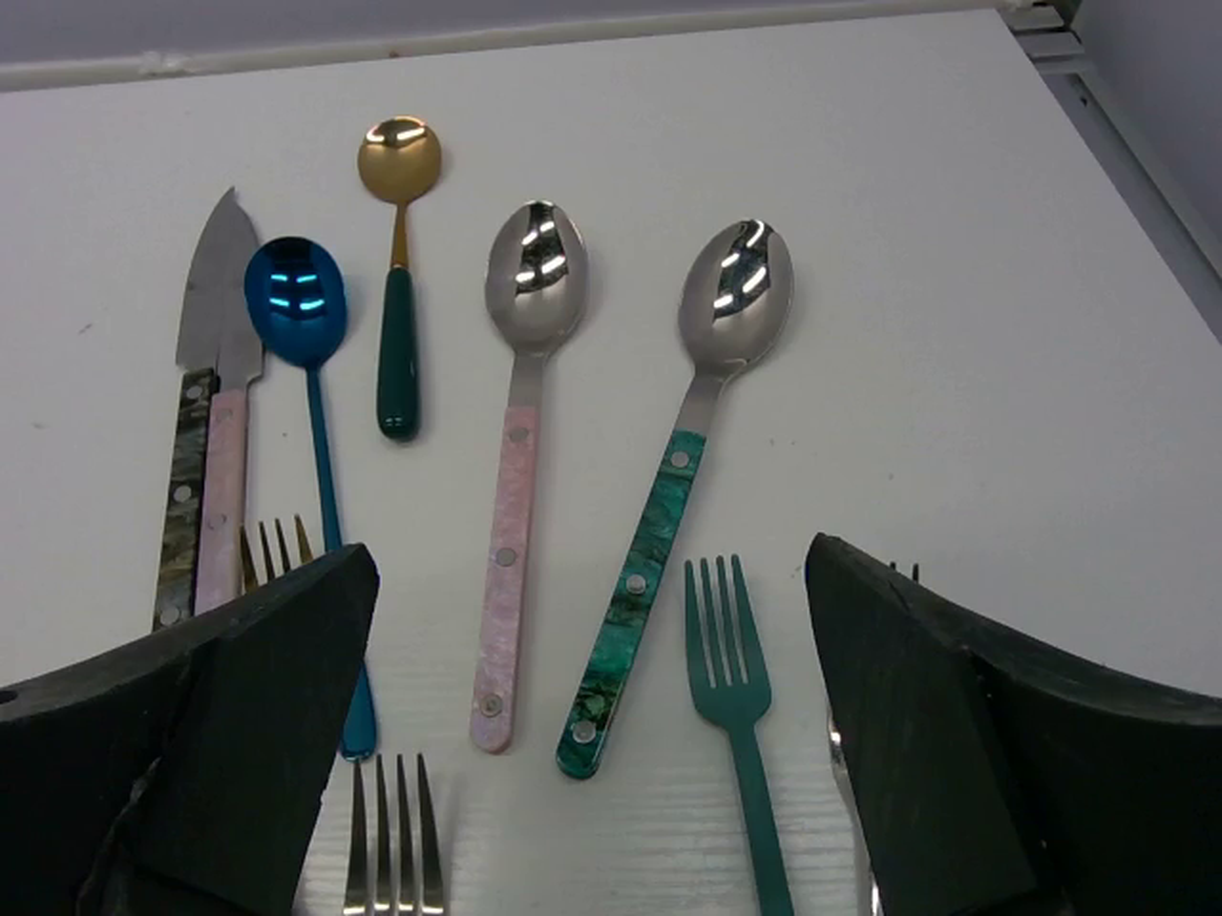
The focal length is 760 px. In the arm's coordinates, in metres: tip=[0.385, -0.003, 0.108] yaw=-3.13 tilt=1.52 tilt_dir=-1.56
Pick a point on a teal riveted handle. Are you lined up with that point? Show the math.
Teal riveted handle: pixel (621, 630)
Spot straight below the gripper: (614, 700)
Gap right in the picture: about 0.002 m
Gap up in the picture: about 0.020 m
Picture right, in the arm's axes = (cos(yaw), sin(yaw)) = (cos(-3.13), sin(-3.13)) = (-1.000, -0.012)
Picture up, in the arm's axes = (-sin(yaw), cos(yaw)) = (0.012, -1.000)
Move = gap right * picture right + gap up * picture up = 0.002 * (-1.000, -0.012) + 0.020 * (0.012, -1.000) = (-0.002, -0.020) m
New position = tip + move = (0.385, -0.003) + (-0.002, -0.020) = (0.383, -0.023) m
Length of the move = sqrt((-0.002)^2 + (-0.020)^2) = 0.02010 m
Lined up (within 0.02 m)? 0.02010 >= 0.02, so no
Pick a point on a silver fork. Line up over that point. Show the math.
Silver fork: pixel (401, 888)
Spot straight below the gripper: (614, 700)
Gap right in the picture: about -0.057 m
Gap up in the picture: about -0.046 m
Picture right, in the arm's axes = (cos(yaw), sin(yaw)) = (cos(-3.13), sin(-3.13)) = (-1.000, -0.012)
Picture up, in the arm's axes = (-sin(yaw), cos(yaw)) = (0.012, -1.000)
Move = gap right * picture right + gap up * picture up = -0.057 * (-1.000, -0.012) + (-0.046) * (0.012, -1.000) = (0.056, 0.047) m
New position = tip + move = (0.385, -0.003) + (0.056, 0.047) = (0.441, 0.044) m
Length of the move = sqrt(0.056^2 + 0.047^2) = 0.073 m
Lined up to begin with (within 0.02 m)? 0.073 >= 0.02, so no
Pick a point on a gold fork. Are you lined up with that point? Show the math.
Gold fork: pixel (243, 542)
Spot straight below the gripper: (614, 700)
Gap right in the picture: about -0.126 m
Gap up in the picture: about 0.058 m
Picture right, in the arm's axes = (cos(yaw), sin(yaw)) = (cos(-3.13), sin(-3.13)) = (-1.000, -0.012)
Picture up, in the arm's axes = (-sin(yaw), cos(yaw)) = (0.012, -1.000)
Move = gap right * picture right + gap up * picture up = -0.126 * (-1.000, -0.012) + 0.058 * (0.012, -1.000) = (0.127, -0.056) m
New position = tip + move = (0.385, -0.003) + (0.127, -0.056) = (0.512, -0.059) m
Length of the move = sqrt(0.127^2 + (-0.056)^2) = 0.139 m
Lined up (within 0.02 m)? 0.139 >= 0.02, so no
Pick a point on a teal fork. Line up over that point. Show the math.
Teal fork: pixel (728, 676)
Spot straight below the gripper: (614, 700)
Gap right in the picture: about 0.033 m
Gap up in the picture: about 0.008 m
Picture right, in the arm's axes = (cos(yaw), sin(yaw)) = (cos(-3.13), sin(-3.13)) = (-1.000, -0.012)
Picture up, in the arm's axes = (-sin(yaw), cos(yaw)) = (0.012, -1.000)
Move = gap right * picture right + gap up * picture up = 0.033 * (-1.000, -0.012) + 0.008 * (0.012, -1.000) = (-0.033, -0.008) m
New position = tip + move = (0.385, -0.003) + (-0.033, -0.008) = (0.352, -0.011) m
Length of the move = sqrt((-0.033)^2 + (-0.008)^2) = 0.034 m
Lined up to begin with (within 0.02 m)? 0.034 >= 0.02, so no
